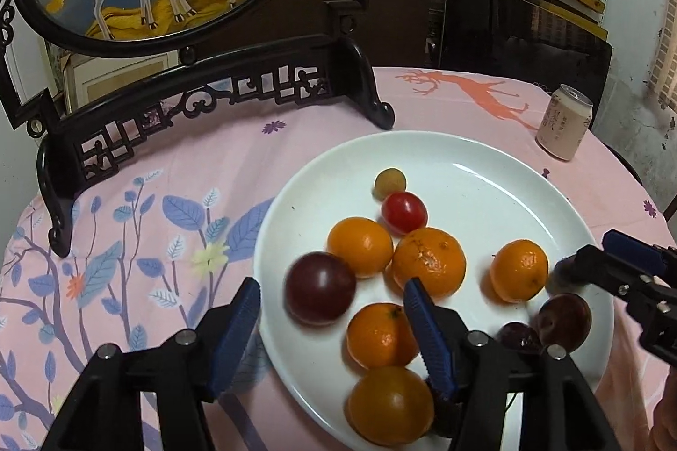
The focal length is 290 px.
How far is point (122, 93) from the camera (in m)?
0.20
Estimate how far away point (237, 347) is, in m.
0.08
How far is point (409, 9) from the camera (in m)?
0.79
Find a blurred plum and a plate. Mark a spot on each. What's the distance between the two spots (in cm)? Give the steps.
Blurred plum: at (320, 287), depth ≈ 13.4 cm
Plate: at (495, 172), depth ≈ 23.0 cm
Offset across the image ≈ 17.0 cm
Depth offset = 23.0 - 13.4 = 9.6 cm
Straight-line distance = √(offset across the image² + depth offset²) = √(17.0² + 9.6²) = 19.5 cm
